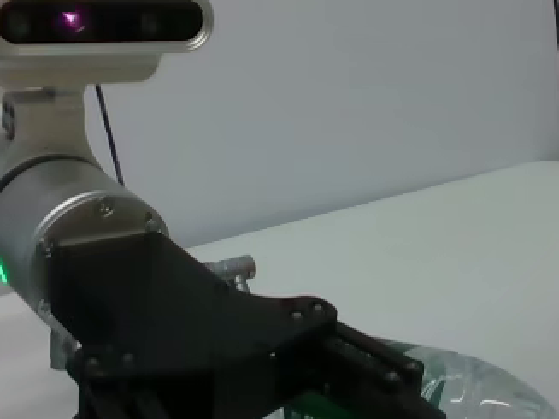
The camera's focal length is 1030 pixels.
Distance of the spot at (x=187, y=147) from the lens?
[a] 86.2 cm
[b] 163.5 cm
a
Distance of the spot at (x=553, y=125) from the lens?
[a] 50.6 cm
[b] 92.9 cm
[c] 313.6 cm
[d] 170.7 cm
b
Distance of the spot at (x=289, y=250) from the lens?
[a] 57.5 cm
[b] 81.0 cm
b
Distance of the spot at (x=168, y=346) from the lens?
[a] 16.4 cm
[b] 32.9 cm
b
Distance of the spot at (x=313, y=382) from the lens?
[a] 56.4 cm
[b] 35.3 cm
[c] 90.1 cm
[d] 143.9 cm
b
